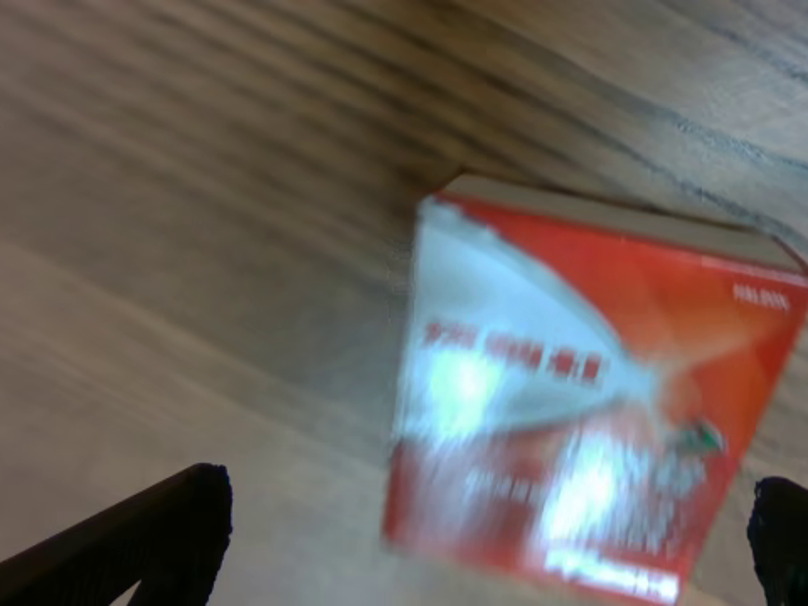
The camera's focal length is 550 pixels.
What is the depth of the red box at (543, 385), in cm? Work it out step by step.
True size ≈ 7.0 cm
Endpoints: (405, 357), (754, 428)
Size in pixels = √((754 - 405)² + (428 - 357)²) = 356 px
Distance = focal length · true size / size in pixels = 550 · 7.0 / 356 = 10.8 cm
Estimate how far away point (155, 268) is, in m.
0.14
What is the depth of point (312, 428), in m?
0.16
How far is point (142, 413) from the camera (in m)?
0.16
